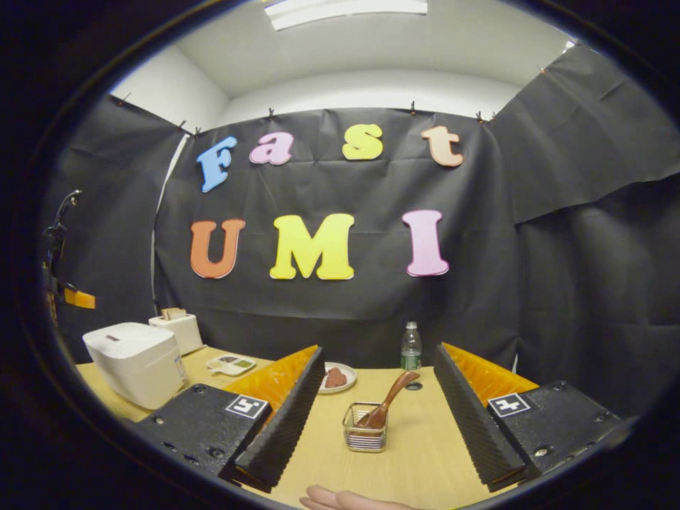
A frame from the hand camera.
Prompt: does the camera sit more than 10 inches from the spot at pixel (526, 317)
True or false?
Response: true

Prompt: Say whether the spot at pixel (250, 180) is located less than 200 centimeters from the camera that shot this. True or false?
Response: true

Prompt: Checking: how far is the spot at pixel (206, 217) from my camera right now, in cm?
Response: 96.8

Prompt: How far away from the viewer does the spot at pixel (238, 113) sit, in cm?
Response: 164.4

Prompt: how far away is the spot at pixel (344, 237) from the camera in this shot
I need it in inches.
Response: 37.0

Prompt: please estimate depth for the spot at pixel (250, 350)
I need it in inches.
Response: 35.2

